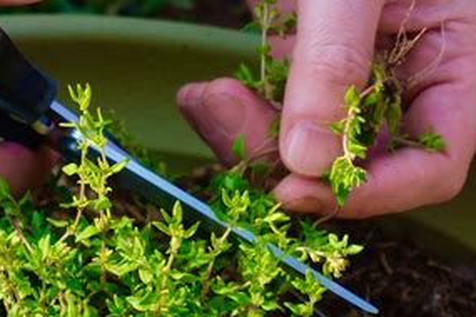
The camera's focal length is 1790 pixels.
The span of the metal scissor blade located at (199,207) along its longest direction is 0.097 m.
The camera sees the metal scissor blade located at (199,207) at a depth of 0.452 m.
